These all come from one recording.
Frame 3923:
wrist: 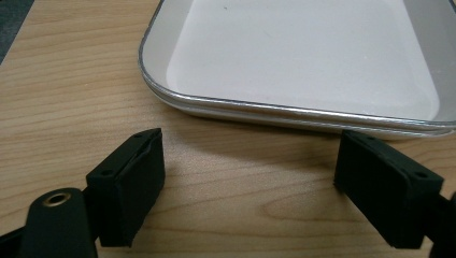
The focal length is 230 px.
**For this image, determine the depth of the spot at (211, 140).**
11.3cm.

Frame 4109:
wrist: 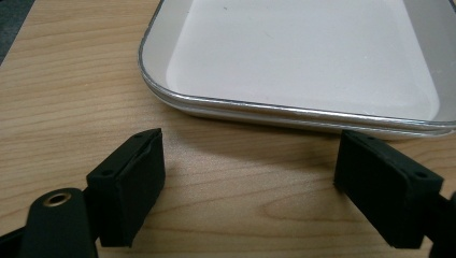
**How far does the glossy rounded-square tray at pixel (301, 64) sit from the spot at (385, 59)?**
4.8cm.

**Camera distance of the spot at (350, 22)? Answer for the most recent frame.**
14.4cm.

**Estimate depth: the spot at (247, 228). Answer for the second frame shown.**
9.4cm.

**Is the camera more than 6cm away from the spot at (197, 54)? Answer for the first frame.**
Yes.

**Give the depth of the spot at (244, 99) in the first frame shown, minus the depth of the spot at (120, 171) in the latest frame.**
5.4cm.

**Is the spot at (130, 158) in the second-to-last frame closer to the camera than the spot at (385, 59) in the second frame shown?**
Yes.

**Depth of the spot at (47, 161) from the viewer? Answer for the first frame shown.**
10.9cm.

